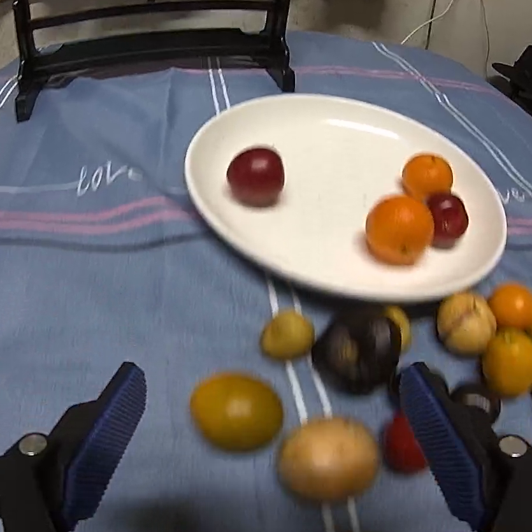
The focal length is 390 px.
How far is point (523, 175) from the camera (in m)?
0.38
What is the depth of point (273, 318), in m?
0.20
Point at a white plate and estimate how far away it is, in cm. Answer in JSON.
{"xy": [336, 125], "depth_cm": 37.2}
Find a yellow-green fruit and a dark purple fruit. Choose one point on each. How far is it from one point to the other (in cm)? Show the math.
Yellow-green fruit: at (237, 410), depth ≈ 15.5 cm
Dark purple fruit: at (358, 348), depth ≈ 18.8 cm
Offset in the image plane ≈ 6.0 cm
Depth offset = 18.8 - 15.5 = 3.3 cm
Straight-line distance = sqrt(offset in the image plane^2 + depth offset^2) = sqrt(6.0^2 + 3.3^2) = 6.8 cm
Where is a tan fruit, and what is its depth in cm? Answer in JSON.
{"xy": [327, 466], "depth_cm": 14.4}
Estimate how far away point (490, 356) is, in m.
0.20
